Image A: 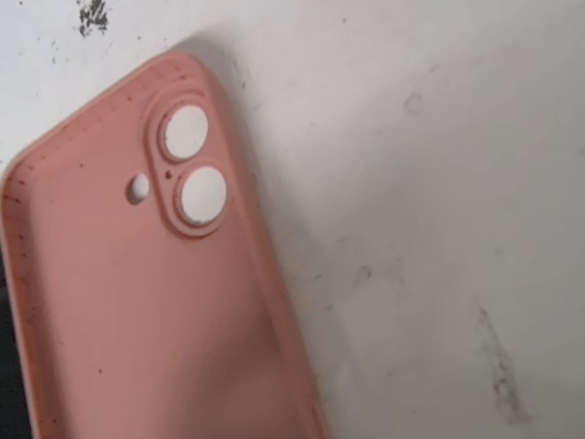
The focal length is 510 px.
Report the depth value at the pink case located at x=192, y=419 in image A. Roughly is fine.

Depth: 4 in.

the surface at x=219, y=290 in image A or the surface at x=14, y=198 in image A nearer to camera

The surface at x=219, y=290 in image A, by the look of it.

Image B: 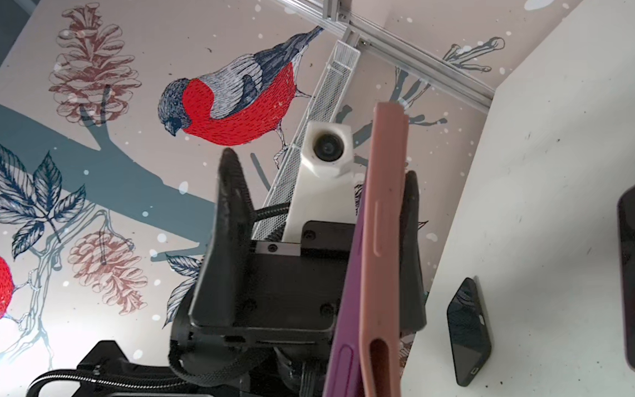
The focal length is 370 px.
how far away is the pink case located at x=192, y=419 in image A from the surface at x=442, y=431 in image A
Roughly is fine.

Estimated: 2 in.

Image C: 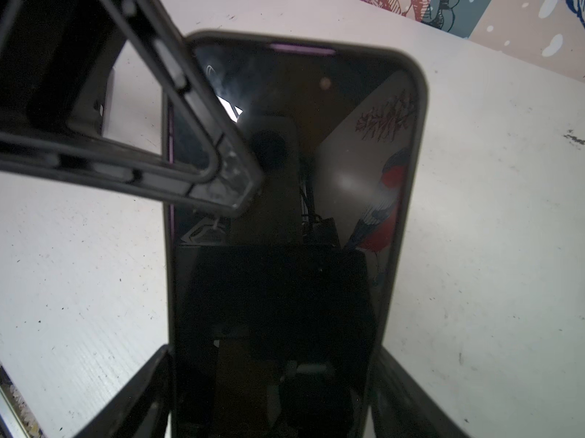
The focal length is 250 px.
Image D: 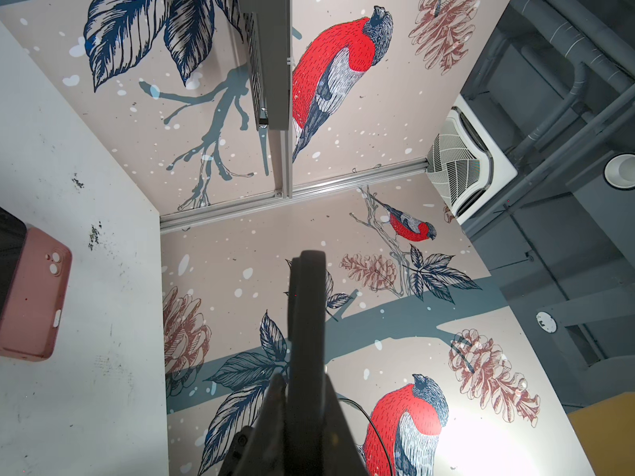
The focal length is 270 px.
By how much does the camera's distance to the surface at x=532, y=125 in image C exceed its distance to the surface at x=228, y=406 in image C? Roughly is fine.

That's about 11 in.

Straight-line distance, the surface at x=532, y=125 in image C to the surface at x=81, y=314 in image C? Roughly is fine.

I get 22 in.

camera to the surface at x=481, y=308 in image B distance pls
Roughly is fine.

Estimated at 19 in.

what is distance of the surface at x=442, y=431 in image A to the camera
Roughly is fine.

Roughly 4 in.

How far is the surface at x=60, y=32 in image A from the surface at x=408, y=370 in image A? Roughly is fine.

~6 in

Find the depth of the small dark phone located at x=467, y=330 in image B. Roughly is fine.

Its depth is about 19 in.

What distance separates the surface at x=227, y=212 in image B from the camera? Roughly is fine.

About 6 in from the camera.

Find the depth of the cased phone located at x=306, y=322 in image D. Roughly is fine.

Depth: 3 in.

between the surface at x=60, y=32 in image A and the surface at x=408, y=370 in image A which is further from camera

It's the surface at x=60, y=32 in image A.

